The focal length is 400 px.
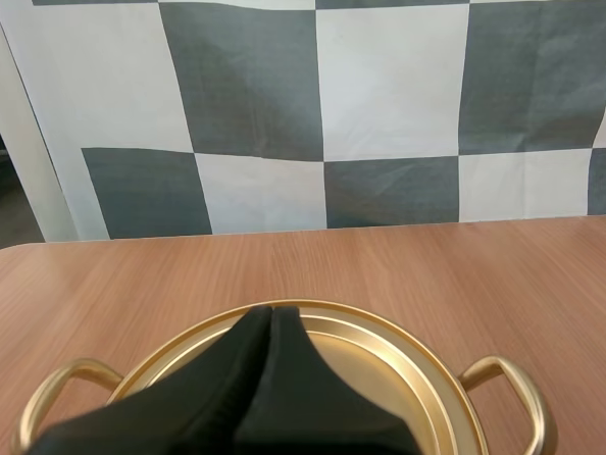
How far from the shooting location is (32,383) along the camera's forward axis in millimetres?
295

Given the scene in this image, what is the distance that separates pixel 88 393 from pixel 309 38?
1.222 feet

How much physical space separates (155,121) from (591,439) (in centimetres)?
48.2

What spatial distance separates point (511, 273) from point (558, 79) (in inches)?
8.84

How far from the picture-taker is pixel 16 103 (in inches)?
18.50

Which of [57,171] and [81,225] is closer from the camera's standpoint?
[57,171]

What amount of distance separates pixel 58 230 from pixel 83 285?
19.9cm

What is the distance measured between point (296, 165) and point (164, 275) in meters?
0.183

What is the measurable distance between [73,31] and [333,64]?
279 millimetres

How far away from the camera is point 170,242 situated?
0.454 metres

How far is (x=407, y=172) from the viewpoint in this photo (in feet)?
1.476

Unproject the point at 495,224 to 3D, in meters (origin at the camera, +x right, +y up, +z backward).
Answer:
(0.223, 0.003, -0.451)

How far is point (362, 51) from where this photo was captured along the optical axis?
41.1 centimetres

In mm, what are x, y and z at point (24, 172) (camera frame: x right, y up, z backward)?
(-346, 68, -501)

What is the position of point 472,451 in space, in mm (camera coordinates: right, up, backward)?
(69, -91, -158)

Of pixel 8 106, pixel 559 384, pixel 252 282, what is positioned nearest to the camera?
pixel 559 384

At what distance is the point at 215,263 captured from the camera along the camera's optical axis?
0.413 metres

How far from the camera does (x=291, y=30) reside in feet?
1.329

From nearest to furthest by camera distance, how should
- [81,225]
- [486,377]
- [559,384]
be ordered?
[486,377] < [559,384] < [81,225]

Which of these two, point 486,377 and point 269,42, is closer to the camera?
point 486,377

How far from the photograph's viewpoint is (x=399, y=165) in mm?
448

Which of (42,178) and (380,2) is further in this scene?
(42,178)

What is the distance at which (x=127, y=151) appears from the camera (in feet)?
1.618
